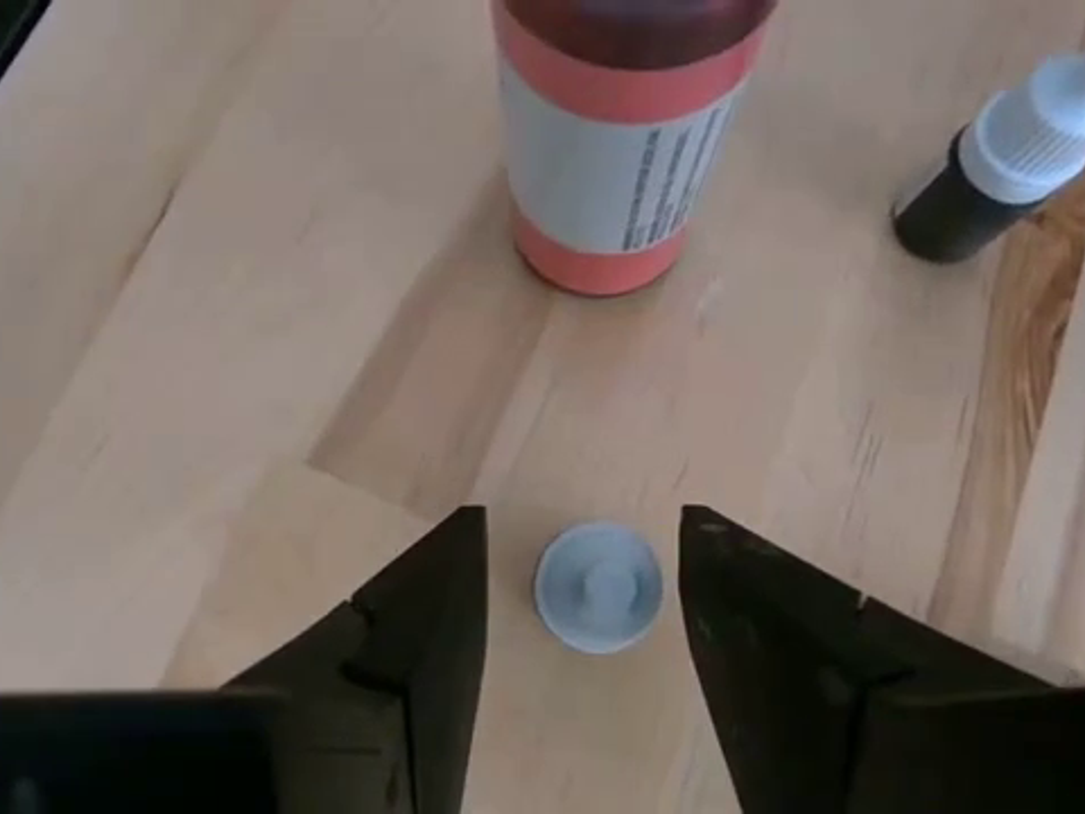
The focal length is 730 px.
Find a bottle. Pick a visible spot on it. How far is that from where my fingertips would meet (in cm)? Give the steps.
Where the fingertips would meet: pixel (587, 533), depth ≈ 10.9 cm
Bottle: pixel (1038, 132), depth ≈ 10.8 cm
Ahead = object depth − fingertip depth = 10.8 − 10.9 = -0.1 cm
Right of the fingertips ≈ 6.8 cm
Down from the fingertips ≈ -6.0 cm
Total distance = √(ahead² + right² + down²) = √((-0.1)² + 6.8² + (-6.0)²) = 9.1 cm
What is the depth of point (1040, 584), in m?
0.129
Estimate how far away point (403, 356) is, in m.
0.142
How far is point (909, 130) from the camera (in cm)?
15.0
